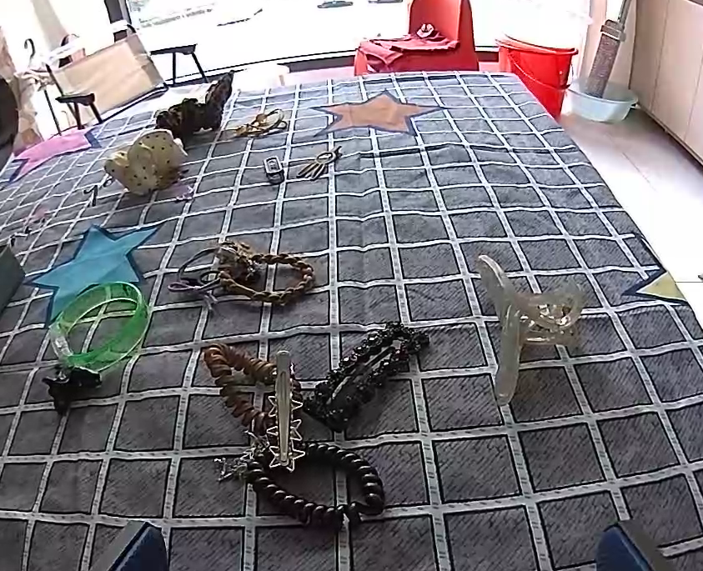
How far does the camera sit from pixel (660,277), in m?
approx. 0.314 m
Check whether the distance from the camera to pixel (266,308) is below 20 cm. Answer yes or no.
no
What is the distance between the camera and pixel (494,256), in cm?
approx. 34.1 cm
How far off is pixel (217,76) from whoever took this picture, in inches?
approx. 75.5 in
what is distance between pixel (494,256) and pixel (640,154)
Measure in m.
approx. 1.704 m
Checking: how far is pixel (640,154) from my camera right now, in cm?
approx. 165.8 cm
